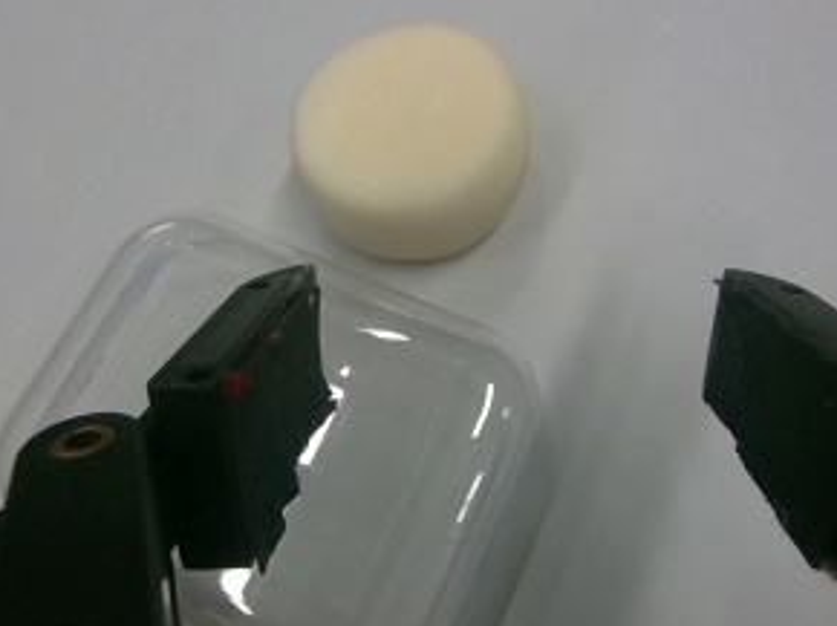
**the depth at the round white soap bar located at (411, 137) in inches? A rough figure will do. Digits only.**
6

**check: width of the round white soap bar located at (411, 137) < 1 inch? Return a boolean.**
False

